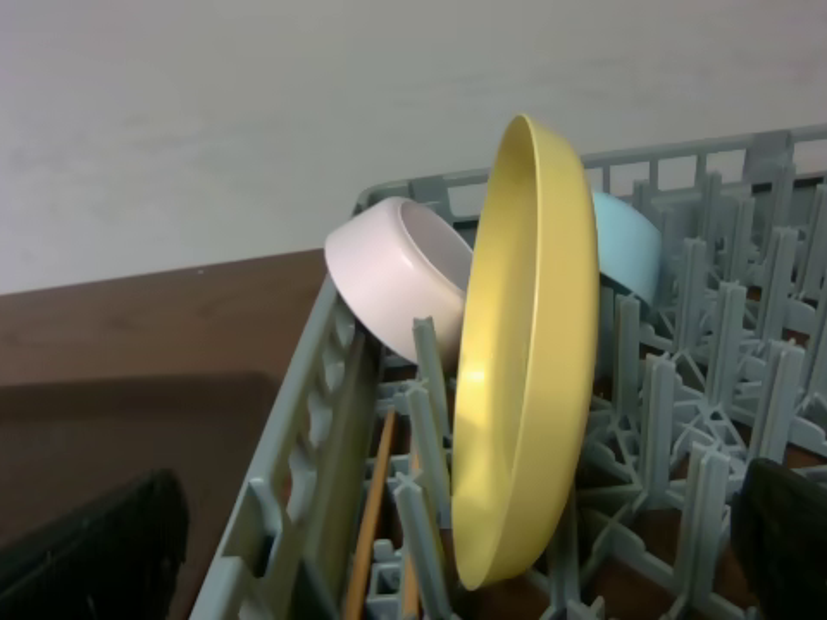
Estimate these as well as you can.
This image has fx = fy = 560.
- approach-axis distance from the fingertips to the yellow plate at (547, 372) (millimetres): 53
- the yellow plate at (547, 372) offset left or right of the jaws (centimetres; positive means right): +2.4
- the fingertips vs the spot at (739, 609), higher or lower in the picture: higher
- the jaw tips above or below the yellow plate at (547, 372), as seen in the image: below
